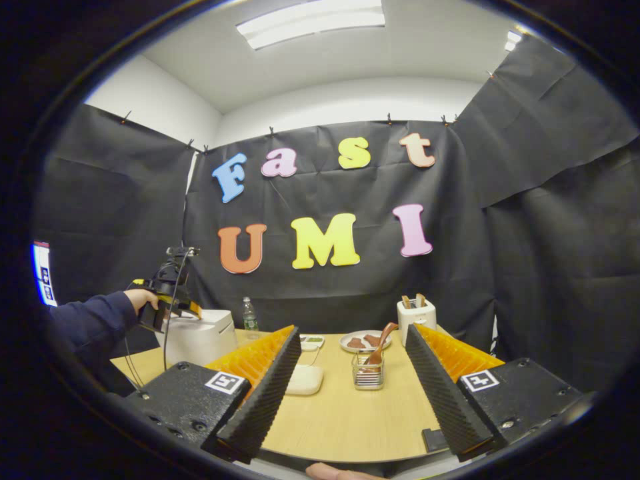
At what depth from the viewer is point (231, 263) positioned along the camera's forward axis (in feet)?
3.663

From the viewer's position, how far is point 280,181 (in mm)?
1226

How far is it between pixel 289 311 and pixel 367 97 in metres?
2.074

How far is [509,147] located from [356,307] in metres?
1.185

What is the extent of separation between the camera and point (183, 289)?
502mm

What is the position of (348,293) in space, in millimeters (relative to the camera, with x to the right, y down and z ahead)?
(134, 298, 1004)

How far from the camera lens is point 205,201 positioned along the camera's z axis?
3.847 feet

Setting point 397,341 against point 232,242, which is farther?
point 232,242

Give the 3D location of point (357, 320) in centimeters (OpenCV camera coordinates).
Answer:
(17.3, 44.9, 96.8)

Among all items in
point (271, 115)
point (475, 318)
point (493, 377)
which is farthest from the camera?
point (271, 115)

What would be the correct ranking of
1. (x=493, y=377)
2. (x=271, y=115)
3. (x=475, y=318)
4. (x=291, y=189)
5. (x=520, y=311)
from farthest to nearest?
(x=271, y=115), (x=291, y=189), (x=475, y=318), (x=520, y=311), (x=493, y=377)

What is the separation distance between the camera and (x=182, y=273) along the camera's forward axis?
0.509m

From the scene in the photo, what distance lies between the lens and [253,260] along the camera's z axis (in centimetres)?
112.7

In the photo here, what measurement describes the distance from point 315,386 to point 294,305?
0.647 meters

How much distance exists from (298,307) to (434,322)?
0.677m

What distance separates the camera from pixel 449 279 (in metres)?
0.911

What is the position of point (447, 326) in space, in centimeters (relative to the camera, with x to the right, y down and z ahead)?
(64.8, 51.5, 87.2)

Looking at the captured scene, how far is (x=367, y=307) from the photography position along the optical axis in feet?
3.184

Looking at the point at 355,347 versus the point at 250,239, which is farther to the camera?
the point at 250,239

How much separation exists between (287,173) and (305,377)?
118.3cm

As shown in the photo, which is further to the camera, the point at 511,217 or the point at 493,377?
the point at 511,217

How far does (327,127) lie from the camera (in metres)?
1.282

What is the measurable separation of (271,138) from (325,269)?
3.476 ft
